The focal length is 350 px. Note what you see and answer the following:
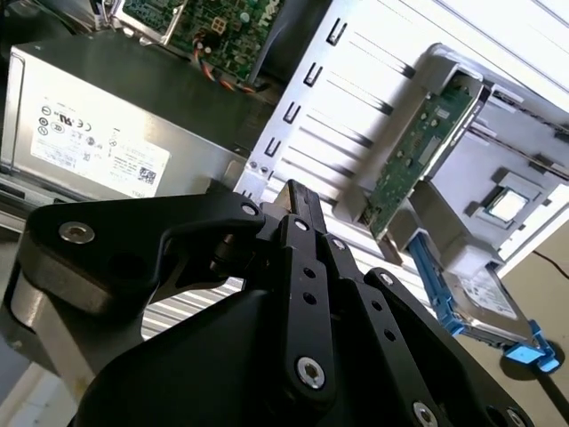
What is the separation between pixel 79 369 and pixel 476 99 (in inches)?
12.10

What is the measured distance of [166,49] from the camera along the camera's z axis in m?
0.305

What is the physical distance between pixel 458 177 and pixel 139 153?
0.331 m

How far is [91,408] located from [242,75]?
12.53 inches

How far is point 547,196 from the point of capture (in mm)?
401

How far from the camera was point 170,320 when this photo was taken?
0.520 meters

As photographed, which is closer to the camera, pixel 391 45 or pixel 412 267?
pixel 391 45

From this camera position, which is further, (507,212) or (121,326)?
(507,212)

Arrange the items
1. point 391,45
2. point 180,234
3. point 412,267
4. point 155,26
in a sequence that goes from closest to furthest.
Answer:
1. point 180,234
2. point 155,26
3. point 391,45
4. point 412,267

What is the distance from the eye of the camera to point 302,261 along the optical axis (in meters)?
0.095

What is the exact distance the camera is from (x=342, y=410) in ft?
0.218

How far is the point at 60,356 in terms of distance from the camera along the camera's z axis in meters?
0.065

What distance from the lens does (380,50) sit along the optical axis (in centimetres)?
32.8

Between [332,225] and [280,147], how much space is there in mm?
247

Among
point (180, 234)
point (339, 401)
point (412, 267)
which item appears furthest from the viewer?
point (412, 267)

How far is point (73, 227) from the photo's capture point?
0.071 metres

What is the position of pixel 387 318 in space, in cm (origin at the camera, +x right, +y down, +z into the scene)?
(2.6, 2.7, 8.9)

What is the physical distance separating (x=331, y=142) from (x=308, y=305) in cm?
31.5

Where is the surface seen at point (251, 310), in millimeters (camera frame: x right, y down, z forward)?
(-7, 22, 80)

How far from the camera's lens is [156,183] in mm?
227

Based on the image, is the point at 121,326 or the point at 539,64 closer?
the point at 121,326

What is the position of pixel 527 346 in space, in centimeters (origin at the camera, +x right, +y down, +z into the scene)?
(21.8, 11.9, 31.0)

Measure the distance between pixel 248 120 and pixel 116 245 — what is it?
0.216 meters
